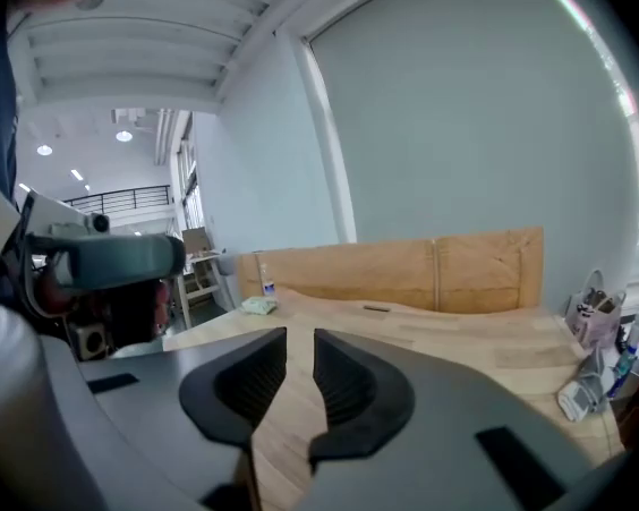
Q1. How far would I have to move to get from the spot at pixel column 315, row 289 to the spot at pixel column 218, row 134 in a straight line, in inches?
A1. about 86.5 in

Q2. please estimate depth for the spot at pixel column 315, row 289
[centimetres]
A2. about 103.7 cm

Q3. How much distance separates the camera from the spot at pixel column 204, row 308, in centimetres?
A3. about 224.2 cm

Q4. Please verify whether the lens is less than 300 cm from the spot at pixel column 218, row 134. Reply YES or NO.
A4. YES

